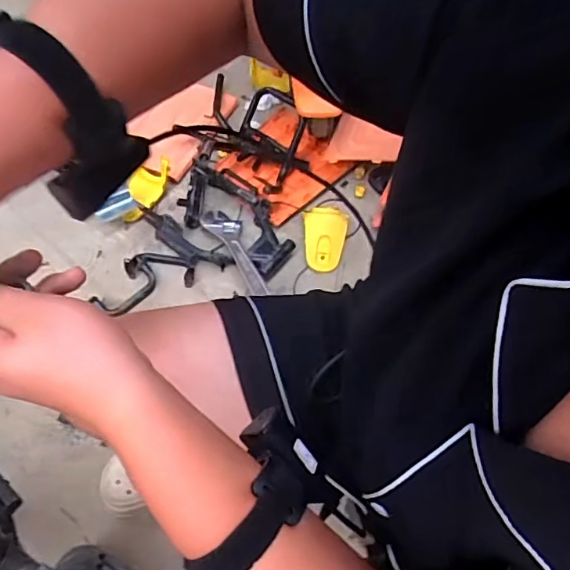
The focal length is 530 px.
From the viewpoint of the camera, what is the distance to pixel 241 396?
1.664ft

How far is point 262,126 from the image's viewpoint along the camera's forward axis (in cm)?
139.5

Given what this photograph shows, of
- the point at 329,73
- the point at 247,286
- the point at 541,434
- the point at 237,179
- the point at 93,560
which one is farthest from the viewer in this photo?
the point at 237,179

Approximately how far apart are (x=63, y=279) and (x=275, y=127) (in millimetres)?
1121

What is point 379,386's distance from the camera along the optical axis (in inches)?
13.91

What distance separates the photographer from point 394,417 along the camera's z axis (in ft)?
1.162

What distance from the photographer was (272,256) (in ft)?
3.831

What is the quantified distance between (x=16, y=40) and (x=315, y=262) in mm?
936

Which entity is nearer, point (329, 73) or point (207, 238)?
point (329, 73)

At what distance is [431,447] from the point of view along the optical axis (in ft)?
1.126

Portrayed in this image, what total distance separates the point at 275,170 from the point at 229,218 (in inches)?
7.81

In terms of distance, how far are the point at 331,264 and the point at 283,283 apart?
11.9 cm

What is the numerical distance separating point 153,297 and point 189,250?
12.7 cm

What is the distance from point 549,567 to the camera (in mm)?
229

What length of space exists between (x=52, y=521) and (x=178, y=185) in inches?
29.48

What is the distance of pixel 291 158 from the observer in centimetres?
128.9

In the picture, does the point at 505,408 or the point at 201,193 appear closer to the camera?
the point at 505,408

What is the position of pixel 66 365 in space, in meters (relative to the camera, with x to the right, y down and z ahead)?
(-0.121, 0.044, 0.292)

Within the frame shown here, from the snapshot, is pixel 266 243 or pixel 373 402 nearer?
pixel 373 402

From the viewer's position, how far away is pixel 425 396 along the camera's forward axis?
332mm

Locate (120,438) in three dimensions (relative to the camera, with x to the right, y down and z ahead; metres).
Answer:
(-0.093, 0.087, 0.300)

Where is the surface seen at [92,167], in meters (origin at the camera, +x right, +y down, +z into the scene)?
(-0.124, -0.076, 0.342)

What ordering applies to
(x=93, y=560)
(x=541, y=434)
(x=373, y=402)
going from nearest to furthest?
1. (x=541, y=434)
2. (x=373, y=402)
3. (x=93, y=560)
